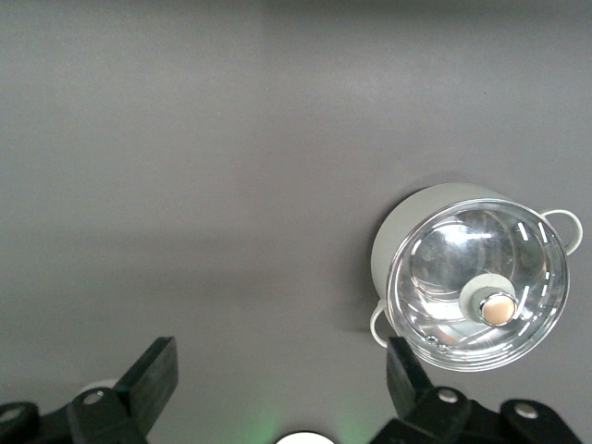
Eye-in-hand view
<question>Which is nearer in depth, the spot at pixel x=326, y=169 or the spot at pixel x=415, y=365?</question>
<answer>spot at pixel x=415, y=365</answer>
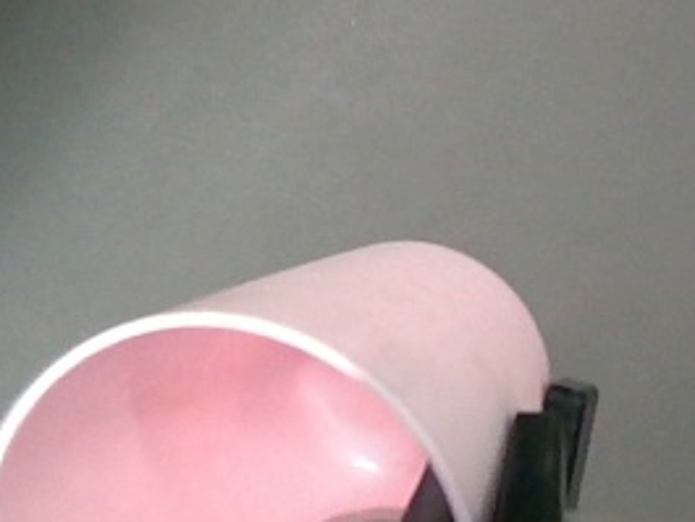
<question>Which is nearer in depth, the spot at pixel x=213, y=132 or the spot at pixel x=507, y=499?</question>
<answer>spot at pixel x=507, y=499</answer>
